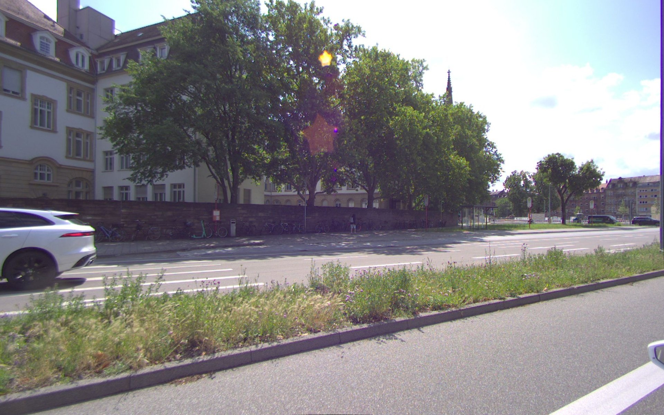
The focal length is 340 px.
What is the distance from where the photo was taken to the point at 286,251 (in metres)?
14.7

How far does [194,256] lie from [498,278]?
10763mm

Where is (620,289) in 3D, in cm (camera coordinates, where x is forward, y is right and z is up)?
(654, 548, -148)

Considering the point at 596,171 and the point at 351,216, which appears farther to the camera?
the point at 596,171

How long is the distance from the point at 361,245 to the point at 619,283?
12.1 m

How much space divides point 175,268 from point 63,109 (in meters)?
33.5

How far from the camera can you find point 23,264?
6942mm

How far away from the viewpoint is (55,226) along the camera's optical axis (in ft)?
23.9

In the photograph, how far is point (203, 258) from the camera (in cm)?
1200

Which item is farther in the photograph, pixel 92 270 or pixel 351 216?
pixel 351 216

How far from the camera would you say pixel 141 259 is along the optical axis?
38.9 feet

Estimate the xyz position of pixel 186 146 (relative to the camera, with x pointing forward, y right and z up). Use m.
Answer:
(18.18, -7.90, 3.27)

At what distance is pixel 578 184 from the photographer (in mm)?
50840

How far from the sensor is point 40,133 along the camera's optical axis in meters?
30.9

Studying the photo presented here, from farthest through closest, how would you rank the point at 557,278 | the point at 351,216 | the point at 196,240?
the point at 351,216 → the point at 196,240 → the point at 557,278

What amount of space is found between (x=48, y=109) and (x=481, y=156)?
48.4 meters

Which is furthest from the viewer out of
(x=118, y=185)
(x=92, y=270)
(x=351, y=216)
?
(x=118, y=185)

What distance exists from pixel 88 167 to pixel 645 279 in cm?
4229

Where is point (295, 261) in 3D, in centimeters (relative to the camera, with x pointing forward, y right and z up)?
(1110, -128, -161)

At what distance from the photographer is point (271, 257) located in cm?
1242

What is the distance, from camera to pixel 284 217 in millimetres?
27031

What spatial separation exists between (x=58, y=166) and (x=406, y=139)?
32.1 meters

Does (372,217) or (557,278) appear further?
(372,217)
